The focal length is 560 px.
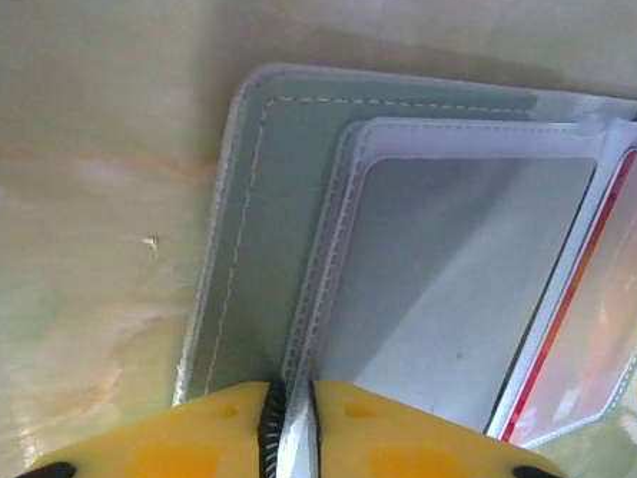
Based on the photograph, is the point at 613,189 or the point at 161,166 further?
the point at 613,189

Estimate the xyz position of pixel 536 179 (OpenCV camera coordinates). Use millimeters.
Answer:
(42, -12, 110)

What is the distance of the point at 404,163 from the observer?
8.8 cm

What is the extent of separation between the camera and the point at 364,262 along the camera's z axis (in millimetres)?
92

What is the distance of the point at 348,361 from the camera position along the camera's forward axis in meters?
0.100

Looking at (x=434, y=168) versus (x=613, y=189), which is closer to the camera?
(x=434, y=168)

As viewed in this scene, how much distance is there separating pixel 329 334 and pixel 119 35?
0.187 ft

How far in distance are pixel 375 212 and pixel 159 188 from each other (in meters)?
0.034

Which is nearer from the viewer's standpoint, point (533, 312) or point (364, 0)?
point (364, 0)

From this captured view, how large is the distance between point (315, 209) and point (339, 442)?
32 mm

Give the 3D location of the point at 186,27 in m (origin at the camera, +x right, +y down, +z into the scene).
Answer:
(-0.016, -0.025, 0.064)

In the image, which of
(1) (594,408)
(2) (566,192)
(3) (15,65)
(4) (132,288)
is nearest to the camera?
(3) (15,65)

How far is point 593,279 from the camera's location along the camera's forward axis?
0.473 feet

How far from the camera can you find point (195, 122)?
2.76 inches

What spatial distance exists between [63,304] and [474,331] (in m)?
0.082

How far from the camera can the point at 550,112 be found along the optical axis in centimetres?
10.7

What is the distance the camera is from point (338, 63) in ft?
0.258

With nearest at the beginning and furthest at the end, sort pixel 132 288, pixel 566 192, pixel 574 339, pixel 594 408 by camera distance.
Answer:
pixel 132 288 → pixel 566 192 → pixel 574 339 → pixel 594 408

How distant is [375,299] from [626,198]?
0.075m

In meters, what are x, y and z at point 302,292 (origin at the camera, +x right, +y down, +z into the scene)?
(-0.003, 0.008, 0.089)

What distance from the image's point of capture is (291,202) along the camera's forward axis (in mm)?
81

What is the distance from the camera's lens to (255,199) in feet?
0.257

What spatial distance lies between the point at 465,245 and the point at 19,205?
75 mm
